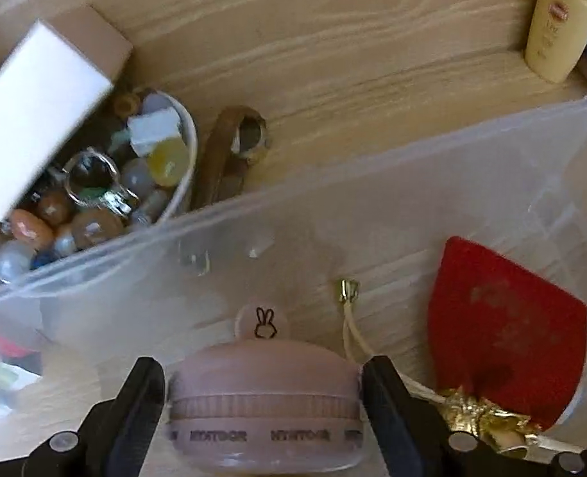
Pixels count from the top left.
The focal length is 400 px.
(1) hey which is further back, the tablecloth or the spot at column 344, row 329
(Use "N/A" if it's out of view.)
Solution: N/A
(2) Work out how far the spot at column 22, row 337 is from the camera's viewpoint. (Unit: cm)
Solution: It's about 11 cm away.
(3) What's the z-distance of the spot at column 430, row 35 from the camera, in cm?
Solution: Maybe 23 cm.
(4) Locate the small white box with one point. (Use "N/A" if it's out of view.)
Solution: column 34, row 125
